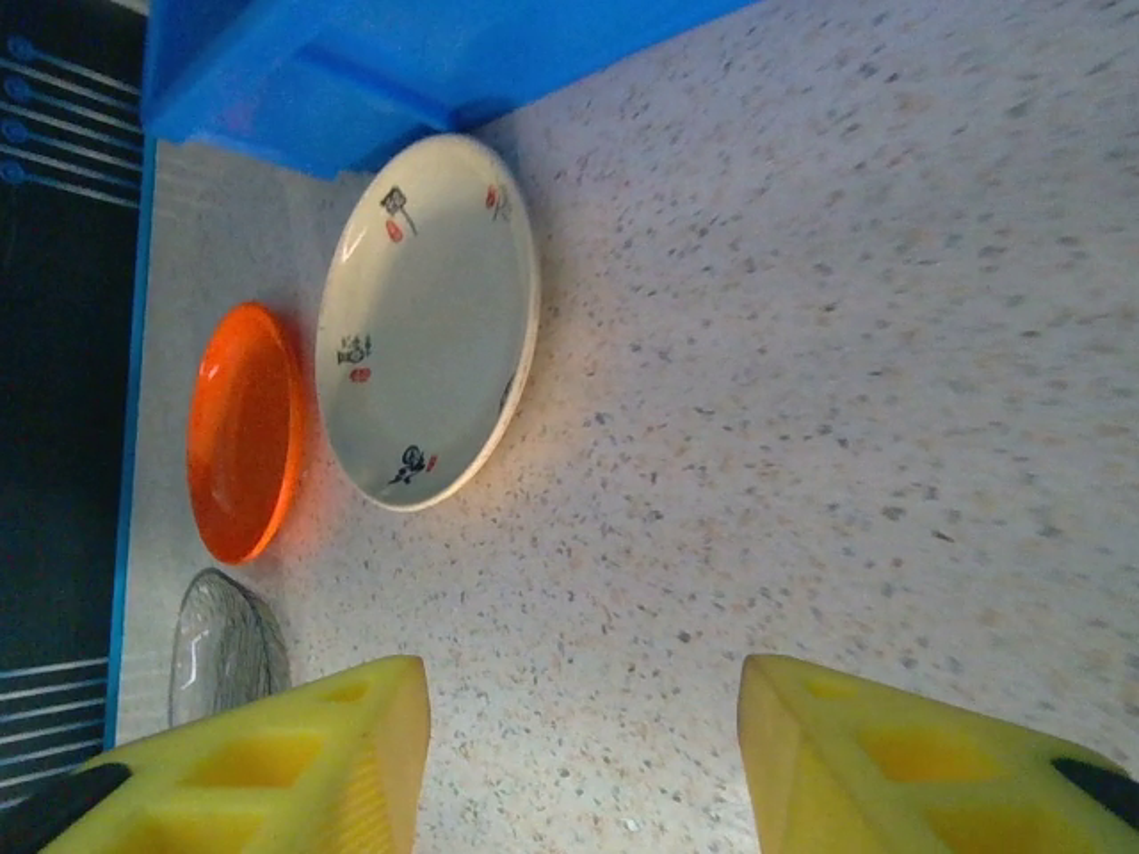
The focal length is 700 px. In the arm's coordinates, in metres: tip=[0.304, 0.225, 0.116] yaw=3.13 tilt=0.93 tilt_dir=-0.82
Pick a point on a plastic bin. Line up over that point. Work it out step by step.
Plastic bin: at (317, 88)
Where the gripper would land: (873, 622)
Gap right in the image ≈ -0.154 m
Gap up in the image ≈ 0.182 m
Image right, in the arm's axes = (cos(yaw), sin(yaw)) = (cos(3.13), sin(3.13)) = (-1.000, 0.012)
Image up, in the arm's axes = (-sin(yaw), cos(yaw)) = (-0.012, -1.000)
Move = gap right × image right + gap up × image up = -0.154 × (-1.000, 0.012) + 0.182 × (-0.012, -1.000) = (0.152, -0.184) m
Goal = tip + move = (0.304, 0.225) + (0.152, -0.184) = (0.456, 0.041) m
Length of the move = √(0.152² + (-0.184)²) = 0.239 m
Lined up before the move (within 0.02 m)? 0.239 ≥ 0.02, so no
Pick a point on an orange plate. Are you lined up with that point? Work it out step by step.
Orange plate: at (246, 408)
Where the gripper would land: (873, 622)
Gap right in the image ≈ -0.360 m
Gap up in the image ≈ 0.103 m
Image right, in the arm's axes = (cos(yaw), sin(yaw)) = (cos(3.13), sin(3.13)) = (-1.000, 0.012)
Image up, in the arm's axes = (-sin(yaw), cos(yaw)) = (-0.012, -1.000)
Move = gap right × image right + gap up × image up = -0.360 × (-1.000, 0.012) + 0.103 × (-0.012, -1.000) = (0.359, -0.107) m
Goal = tip + move = (0.304, 0.225) + (0.359, -0.107) = (0.663, 0.118) m
Length of the move = √(0.359² + (-0.107)²) = 0.375 m
Lined up (within 0.02 m)? 0.375 ≥ 0.02, so no
